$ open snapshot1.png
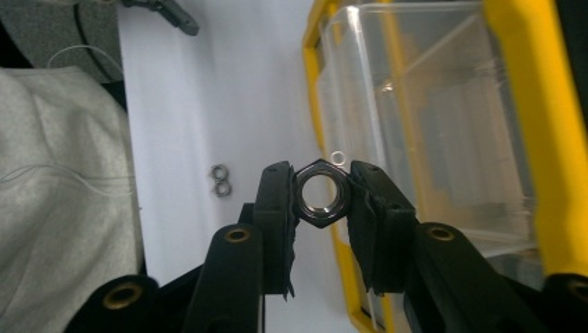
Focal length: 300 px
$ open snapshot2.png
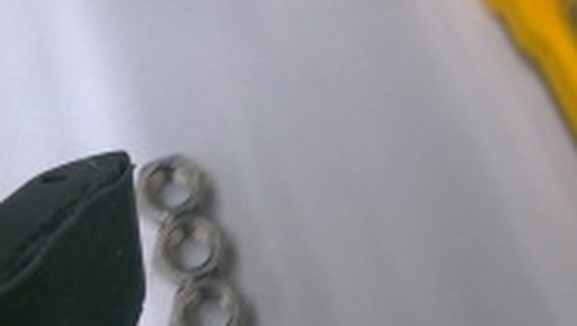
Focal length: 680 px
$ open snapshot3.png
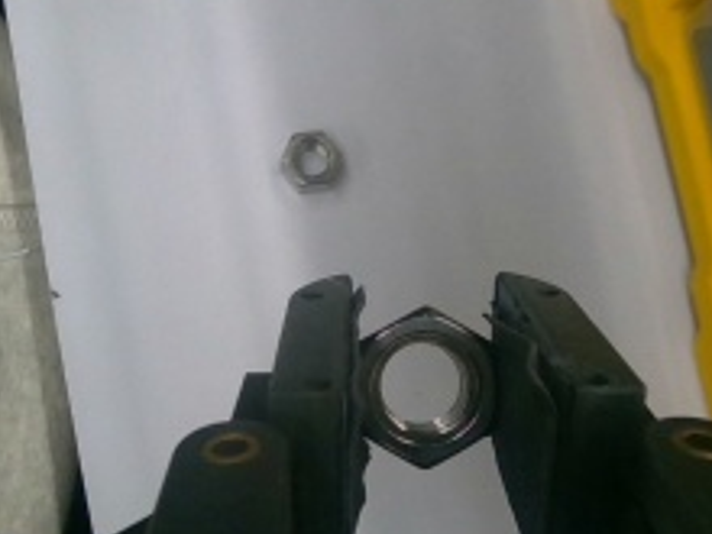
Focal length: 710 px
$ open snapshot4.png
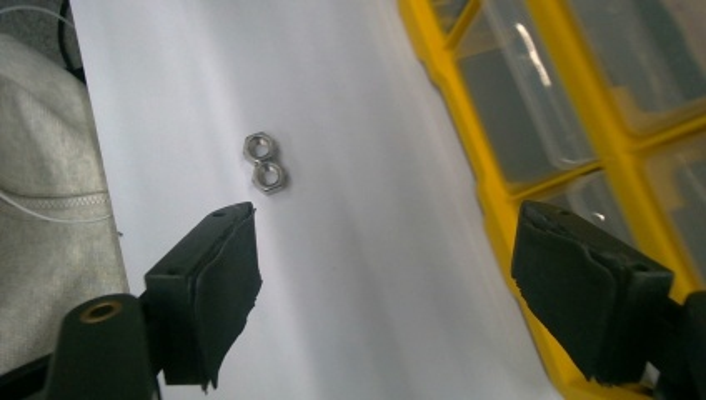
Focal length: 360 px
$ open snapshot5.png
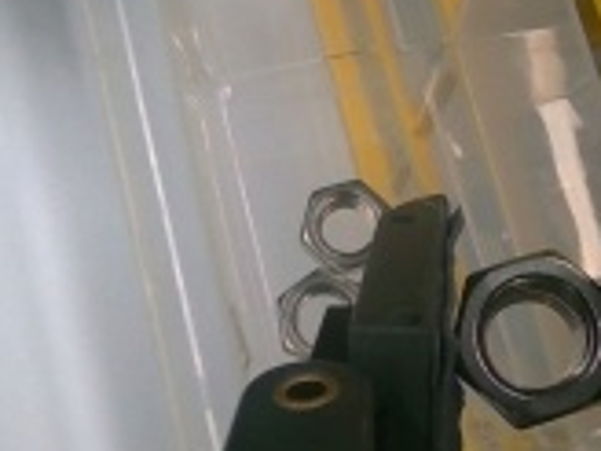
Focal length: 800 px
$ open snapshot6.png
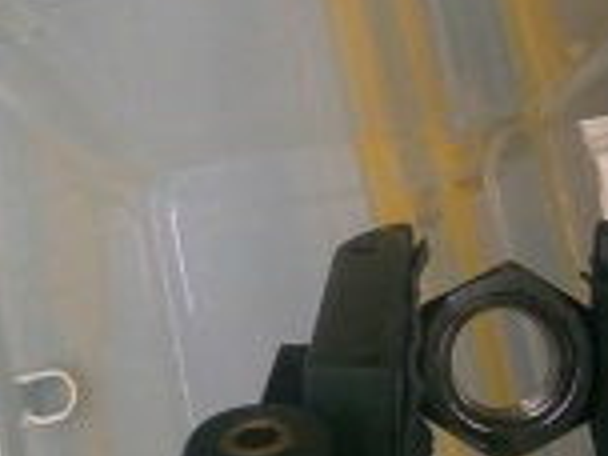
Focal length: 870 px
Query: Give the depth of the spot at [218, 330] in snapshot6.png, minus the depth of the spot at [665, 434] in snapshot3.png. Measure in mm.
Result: 286
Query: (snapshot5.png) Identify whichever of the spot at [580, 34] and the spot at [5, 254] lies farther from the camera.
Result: spot at [5, 254]
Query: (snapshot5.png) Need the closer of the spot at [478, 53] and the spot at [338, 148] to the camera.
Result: spot at [478, 53]
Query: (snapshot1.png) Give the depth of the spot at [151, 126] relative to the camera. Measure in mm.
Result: 391
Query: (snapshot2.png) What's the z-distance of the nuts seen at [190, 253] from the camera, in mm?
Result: 223
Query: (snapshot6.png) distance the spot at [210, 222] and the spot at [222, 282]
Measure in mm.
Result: 25
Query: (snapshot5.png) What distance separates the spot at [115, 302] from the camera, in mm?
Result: 417
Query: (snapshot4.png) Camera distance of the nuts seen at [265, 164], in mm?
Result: 251
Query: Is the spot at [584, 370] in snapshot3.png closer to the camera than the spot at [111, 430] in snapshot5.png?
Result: Yes
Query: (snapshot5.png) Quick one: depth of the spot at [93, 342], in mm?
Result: 413
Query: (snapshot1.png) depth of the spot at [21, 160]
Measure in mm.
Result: 307
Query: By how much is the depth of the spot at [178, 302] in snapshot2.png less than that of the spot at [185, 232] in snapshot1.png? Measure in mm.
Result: 169
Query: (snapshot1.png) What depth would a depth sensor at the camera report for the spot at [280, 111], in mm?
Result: 427
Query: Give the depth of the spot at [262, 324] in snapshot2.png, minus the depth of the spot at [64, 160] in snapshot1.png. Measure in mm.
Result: -131
